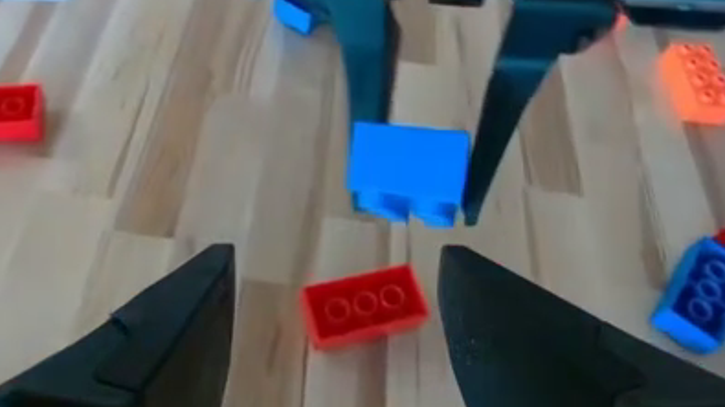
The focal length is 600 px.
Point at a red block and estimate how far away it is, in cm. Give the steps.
Position in the image: (364, 307)
Edges: (305, 320), (421, 295)
Span in pixels = √((421 - 305)² + (320 - 295)²) = 119 px
Physical span ≈ 6.8 cm
Distance from the camera = focal length · physical span / span in pixels = 600 · 6.8 / 119 = 34.3 cm
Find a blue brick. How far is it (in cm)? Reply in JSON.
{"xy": [694, 316], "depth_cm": 33.5}
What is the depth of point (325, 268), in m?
0.359
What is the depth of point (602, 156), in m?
0.422
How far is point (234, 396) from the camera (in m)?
0.316
